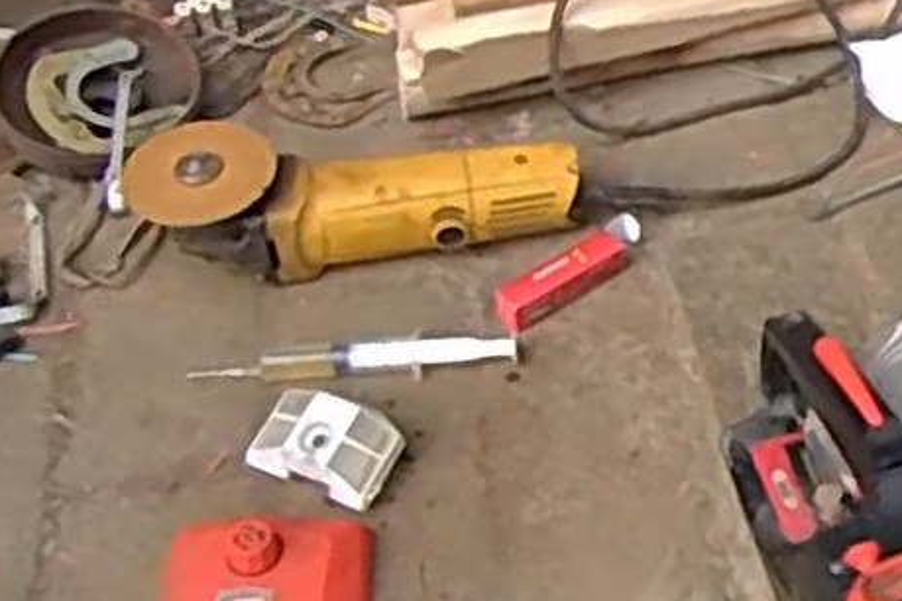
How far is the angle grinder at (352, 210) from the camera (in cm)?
85.6
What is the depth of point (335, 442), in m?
0.73
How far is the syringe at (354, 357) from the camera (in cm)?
80.3
